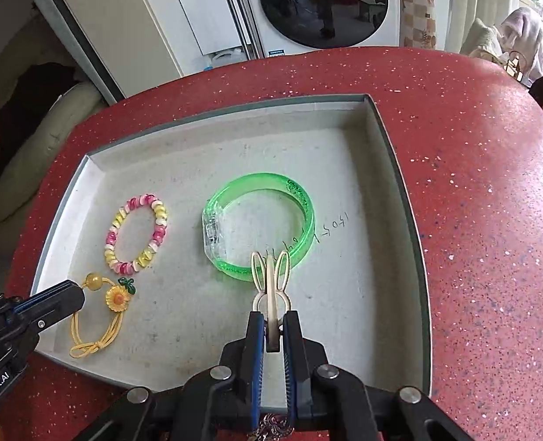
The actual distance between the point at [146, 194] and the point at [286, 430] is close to 20 cm.
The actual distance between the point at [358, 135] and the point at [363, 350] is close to 16 cm.
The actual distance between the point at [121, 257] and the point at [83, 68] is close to 102 cm.
